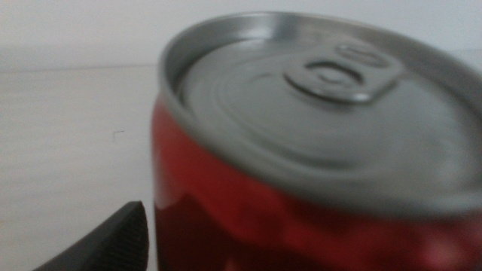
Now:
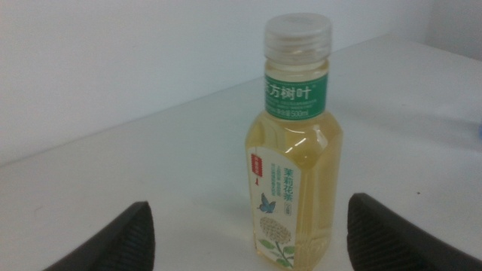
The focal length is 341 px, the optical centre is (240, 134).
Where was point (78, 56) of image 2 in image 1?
out of view
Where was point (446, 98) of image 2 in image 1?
out of view
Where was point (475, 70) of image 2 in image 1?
out of view
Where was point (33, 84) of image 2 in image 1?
out of view
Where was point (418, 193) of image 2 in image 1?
out of view
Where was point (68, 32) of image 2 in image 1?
out of view
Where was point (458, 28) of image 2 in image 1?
out of view
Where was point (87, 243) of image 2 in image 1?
on the gripper
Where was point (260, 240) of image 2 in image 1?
out of view
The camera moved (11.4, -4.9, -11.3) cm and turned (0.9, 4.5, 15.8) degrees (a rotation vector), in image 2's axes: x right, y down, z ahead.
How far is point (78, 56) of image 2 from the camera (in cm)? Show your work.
In image 1: out of view, so can't triangulate
Depth ≈ 45.6 cm
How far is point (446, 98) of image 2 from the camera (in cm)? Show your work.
In image 1: out of view, so can't triangulate
Depth ≈ 50.6 cm
